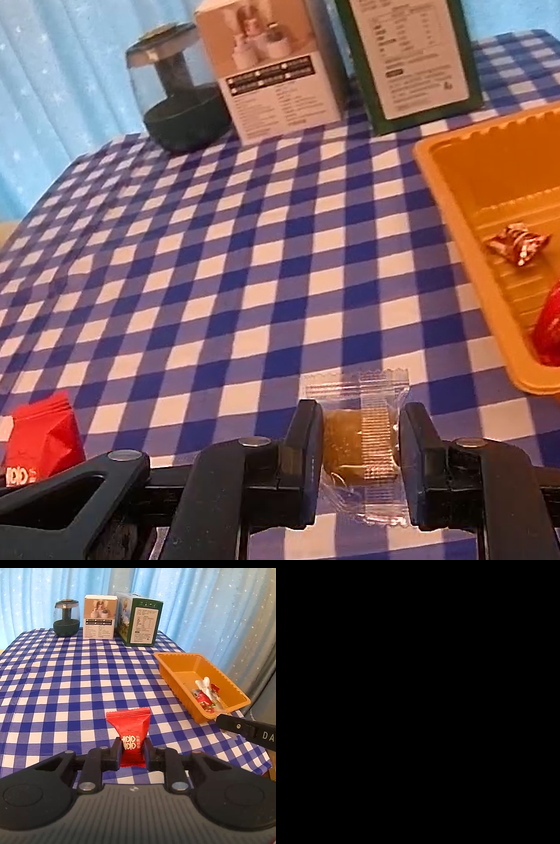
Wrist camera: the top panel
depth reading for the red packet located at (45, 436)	20.2cm.
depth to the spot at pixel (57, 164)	134.9cm.
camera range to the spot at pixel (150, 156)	82.7cm.
